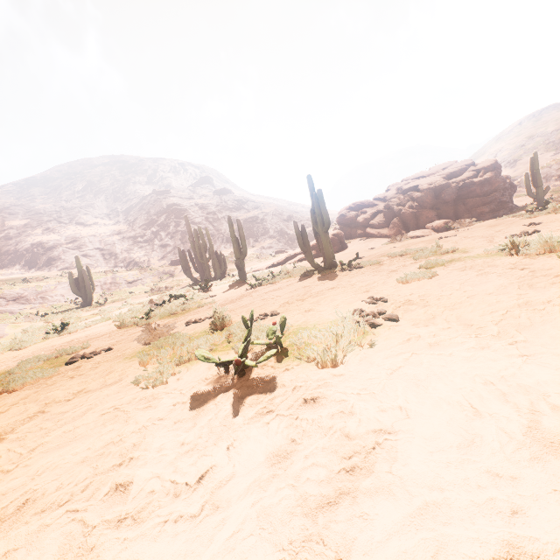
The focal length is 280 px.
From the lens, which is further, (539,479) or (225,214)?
(225,214)

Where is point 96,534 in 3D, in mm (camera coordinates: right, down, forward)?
(-968, 1342, 1479)

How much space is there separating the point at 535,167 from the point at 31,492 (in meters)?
26.0

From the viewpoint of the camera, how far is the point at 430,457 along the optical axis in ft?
4.90

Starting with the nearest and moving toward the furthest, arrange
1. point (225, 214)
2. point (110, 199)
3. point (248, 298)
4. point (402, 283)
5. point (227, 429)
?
1. point (227, 429)
2. point (402, 283)
3. point (248, 298)
4. point (225, 214)
5. point (110, 199)

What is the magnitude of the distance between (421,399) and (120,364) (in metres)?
4.61

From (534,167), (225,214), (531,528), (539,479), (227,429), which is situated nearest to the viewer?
(531,528)

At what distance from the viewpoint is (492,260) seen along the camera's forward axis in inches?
234

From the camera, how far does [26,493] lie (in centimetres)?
196

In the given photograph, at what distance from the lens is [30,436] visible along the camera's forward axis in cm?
286

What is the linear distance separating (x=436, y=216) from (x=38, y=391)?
20.7 m

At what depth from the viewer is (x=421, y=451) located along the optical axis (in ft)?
5.06

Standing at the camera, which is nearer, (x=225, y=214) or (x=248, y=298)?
(x=248, y=298)

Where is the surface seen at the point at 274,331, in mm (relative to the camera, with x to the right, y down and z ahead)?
(-75, 676, 3699)

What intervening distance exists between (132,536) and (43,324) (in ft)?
60.0

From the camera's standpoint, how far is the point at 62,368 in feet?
17.8

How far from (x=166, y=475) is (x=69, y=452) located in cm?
123

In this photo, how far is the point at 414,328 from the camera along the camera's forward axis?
330 centimetres

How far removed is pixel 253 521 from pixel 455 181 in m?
22.8

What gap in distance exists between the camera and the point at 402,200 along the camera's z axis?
20438mm

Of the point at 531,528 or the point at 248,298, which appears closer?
the point at 531,528

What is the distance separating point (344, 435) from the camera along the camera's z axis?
1789 millimetres

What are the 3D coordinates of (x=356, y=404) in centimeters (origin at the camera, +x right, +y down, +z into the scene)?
(56, 91, 204)
